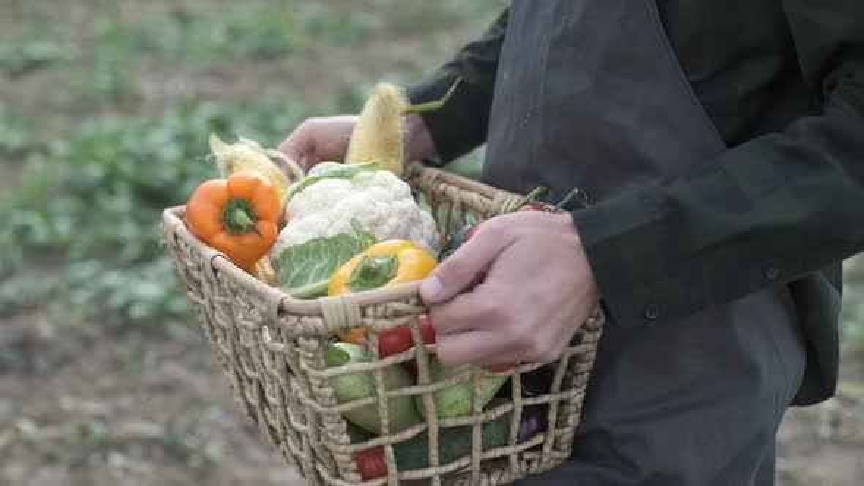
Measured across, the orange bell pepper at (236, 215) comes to 0.08 metres.
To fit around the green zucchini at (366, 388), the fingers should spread 0.06 metres.
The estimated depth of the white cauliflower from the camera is 1.40 metres.
